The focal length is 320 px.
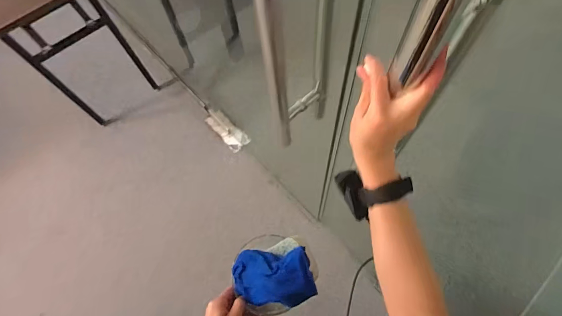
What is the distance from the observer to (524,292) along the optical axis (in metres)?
1.223

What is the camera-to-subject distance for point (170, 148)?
1801 millimetres

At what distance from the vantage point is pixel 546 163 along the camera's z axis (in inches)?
44.97

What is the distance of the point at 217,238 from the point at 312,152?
0.631 m

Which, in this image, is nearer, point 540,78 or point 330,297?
point 540,78

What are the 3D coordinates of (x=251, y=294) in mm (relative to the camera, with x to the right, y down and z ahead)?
(-45, 208, 497)

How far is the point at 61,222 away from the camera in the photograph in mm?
1907

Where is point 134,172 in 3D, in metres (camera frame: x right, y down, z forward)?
(-0.817, 0.081, 1.834)

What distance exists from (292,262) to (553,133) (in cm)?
114.9

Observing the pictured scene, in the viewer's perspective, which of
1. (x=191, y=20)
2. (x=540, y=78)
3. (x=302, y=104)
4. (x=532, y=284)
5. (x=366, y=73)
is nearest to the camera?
(x=366, y=73)

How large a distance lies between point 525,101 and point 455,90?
252mm

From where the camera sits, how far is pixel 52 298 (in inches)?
73.81

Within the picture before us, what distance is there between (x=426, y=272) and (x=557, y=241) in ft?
3.834

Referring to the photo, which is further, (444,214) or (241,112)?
(241,112)

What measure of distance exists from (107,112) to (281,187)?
1.258 m

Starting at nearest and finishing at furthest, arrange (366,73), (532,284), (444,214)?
(366,73) → (532,284) → (444,214)

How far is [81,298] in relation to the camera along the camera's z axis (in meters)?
1.912

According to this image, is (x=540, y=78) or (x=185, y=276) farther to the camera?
(x=185, y=276)

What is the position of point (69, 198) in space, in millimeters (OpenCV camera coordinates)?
(-1200, 231, 1878)

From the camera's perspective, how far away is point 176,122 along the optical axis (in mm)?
1801

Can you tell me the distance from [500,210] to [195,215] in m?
1.398

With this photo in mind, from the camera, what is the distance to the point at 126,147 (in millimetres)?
1845

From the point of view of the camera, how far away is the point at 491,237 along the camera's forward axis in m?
1.346
